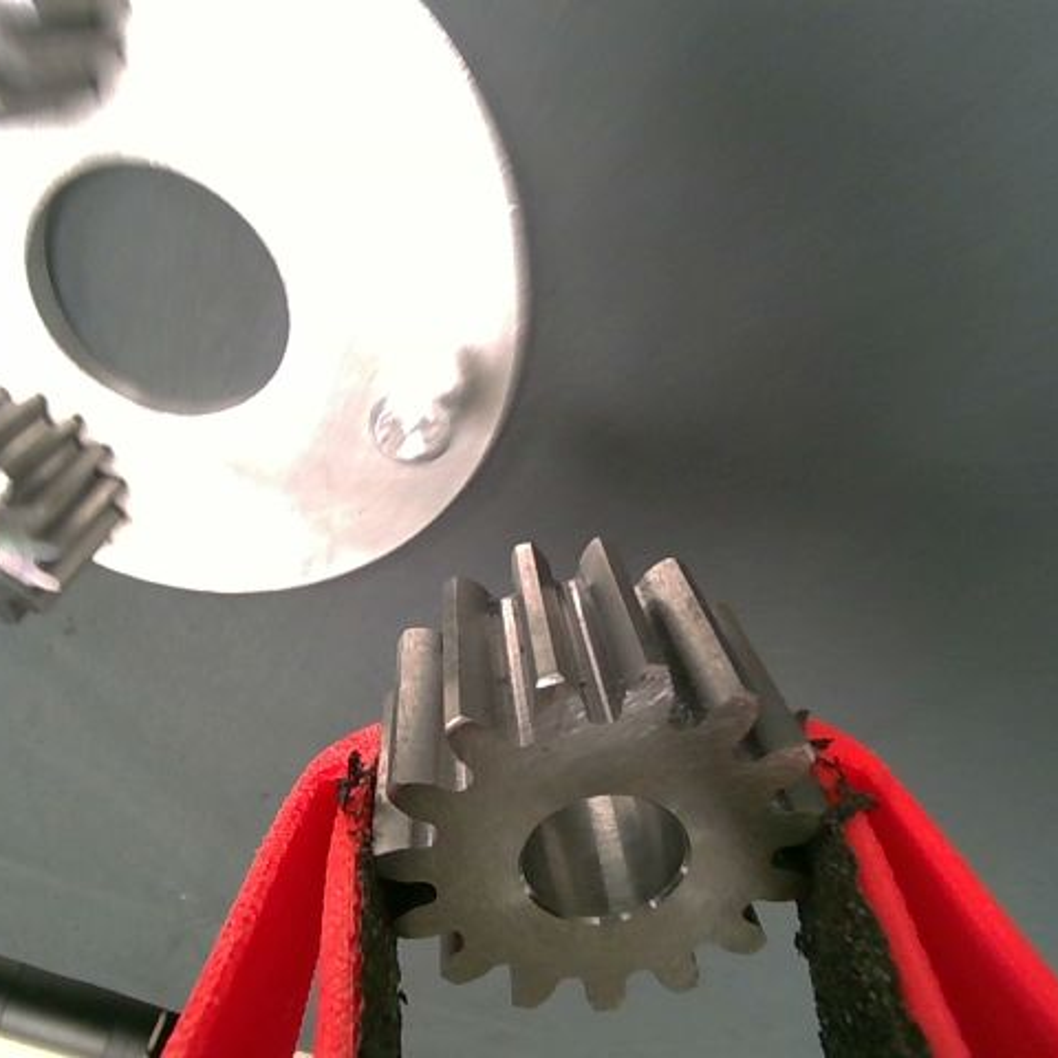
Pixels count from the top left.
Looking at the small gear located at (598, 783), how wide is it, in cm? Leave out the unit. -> 4.0
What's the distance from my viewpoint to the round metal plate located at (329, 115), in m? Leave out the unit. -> 0.143
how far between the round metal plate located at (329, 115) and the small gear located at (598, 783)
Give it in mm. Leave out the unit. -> 120
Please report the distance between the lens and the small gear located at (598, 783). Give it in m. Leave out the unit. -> 0.075
